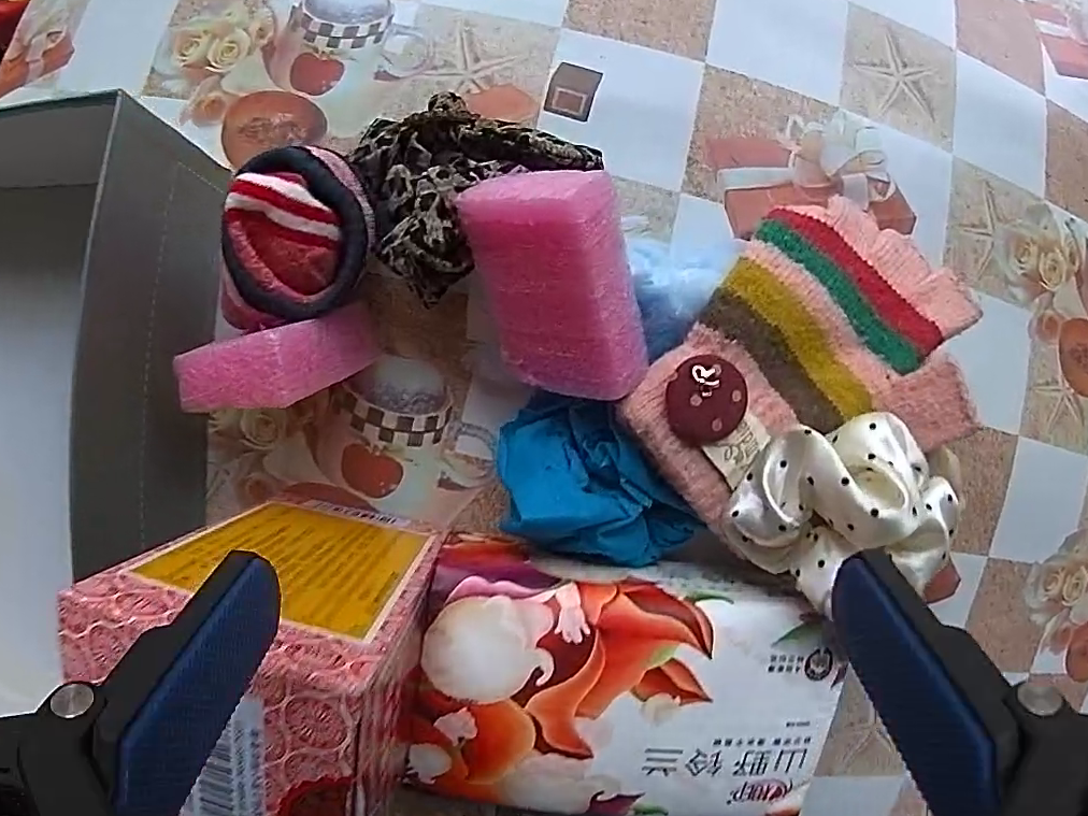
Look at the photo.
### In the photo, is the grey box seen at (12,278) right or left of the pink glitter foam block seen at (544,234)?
left

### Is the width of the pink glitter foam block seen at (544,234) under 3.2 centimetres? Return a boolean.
false

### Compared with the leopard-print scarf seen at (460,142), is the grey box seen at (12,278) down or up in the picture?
down

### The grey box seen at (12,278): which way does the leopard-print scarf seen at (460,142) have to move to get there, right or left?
left

